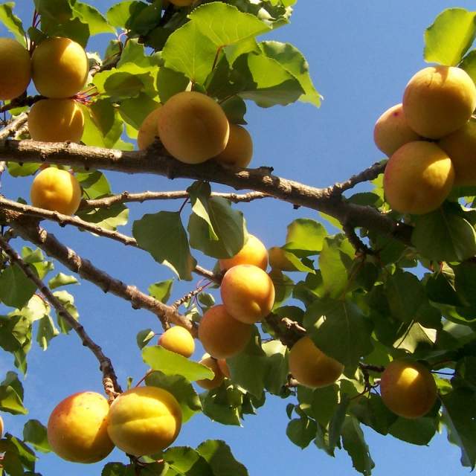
<question>Work out how far the surface at (x=223, y=338) is from the camera's viewpoint. Use inches. Digits only.</question>
<answer>20.7</answer>
<question>If I'm looking through this camera, how far away is the cluster of apricots located at (x=114, y=425)? Use inches. Digits only.</question>
<answer>16.7</answer>
<question>Quick one: depth of the surface at (x=263, y=296)? Use inches. Digits only.</question>
<answer>20.0</answer>
<question>I'm checking: the surface at (x=47, y=157) further than 40 inches from the camera?</question>
<answer>No</answer>
<question>How far does the apricot located at (x=80, y=428) lie from the point of view of this shot? Use inches. Digits only.</question>
<answer>17.0</answer>
<question>Depth of the green leaf located at (x=174, y=364) from the viewer? Use inches. Digits only.</question>
<answer>17.7</answer>
<question>what's the real distance the green leaf located at (x=174, y=364) to the cluster of apricots located at (x=114, y=425)
Use inches. Digits only.</question>
<answer>2.2</answer>
